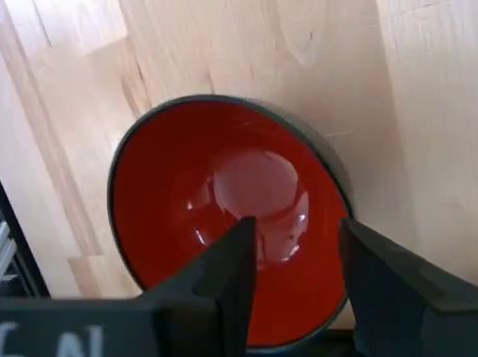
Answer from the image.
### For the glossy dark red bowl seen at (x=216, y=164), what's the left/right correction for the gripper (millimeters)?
left by 41

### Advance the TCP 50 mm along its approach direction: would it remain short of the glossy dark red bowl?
yes

